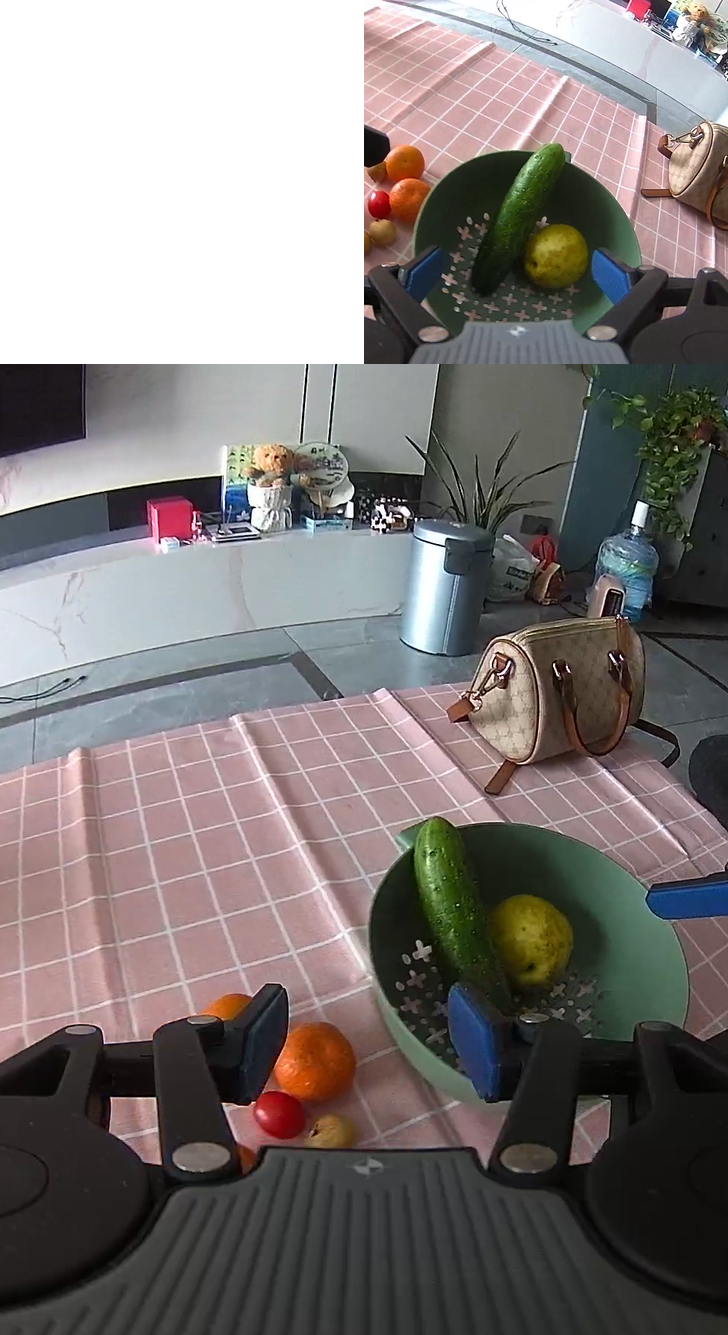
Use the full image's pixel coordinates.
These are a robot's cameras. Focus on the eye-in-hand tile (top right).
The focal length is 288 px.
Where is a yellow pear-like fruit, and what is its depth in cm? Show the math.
Location: (555, 254)
Opposite edges: (554, 288), (558, 223)
Span in pixels = √((558 - 554)² + (288 - 223)²) = 65 px
True span ≈ 6.0 cm
Distance = focal length · true span / span in pixels = 288 · 6.0 / 65 = 26.6 cm
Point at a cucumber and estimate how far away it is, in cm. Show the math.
Location: (523, 208)
Opposite edges: (477, 292), (556, 143)
Span in pixels = √((556 - 477)² + (292 - 143)²) = 169 px
True span ≈ 15.5 cm
Distance = focal length · true span / span in pixels = 288 · 15.5 / 169 = 26.4 cm
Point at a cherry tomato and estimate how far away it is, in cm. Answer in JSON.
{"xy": [378, 203], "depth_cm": 26.7}
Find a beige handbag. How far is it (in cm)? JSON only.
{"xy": [718, 174], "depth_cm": 34.2}
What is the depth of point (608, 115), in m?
0.483
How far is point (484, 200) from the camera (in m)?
0.291
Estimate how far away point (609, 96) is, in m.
1.287
